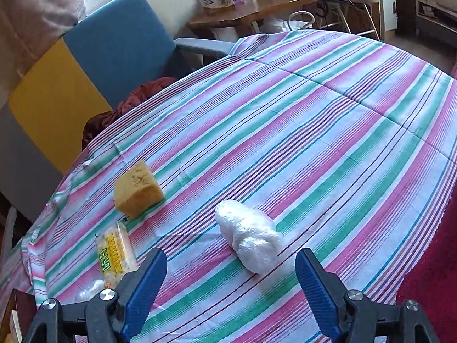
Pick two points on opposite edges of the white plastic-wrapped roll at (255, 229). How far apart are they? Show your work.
Real size ≈ 4.1 cm
Opposite edges: (230, 247), (271, 219)
Apparent size = sqrt((271 - 230)^2 + (247 - 219)^2) = 50 px
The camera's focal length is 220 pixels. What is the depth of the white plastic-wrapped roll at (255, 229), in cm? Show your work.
Depth = focal length * real size / apparent size = 220 * 4.1 / 50 = 18.0 cm
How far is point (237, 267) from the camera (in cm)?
19.3
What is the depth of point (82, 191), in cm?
34.8
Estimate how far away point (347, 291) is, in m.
0.073
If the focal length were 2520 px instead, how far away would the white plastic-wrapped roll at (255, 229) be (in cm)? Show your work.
Depth = focal length * real size / apparent size = 2520 * 4.1 / 50 = 206.6 cm
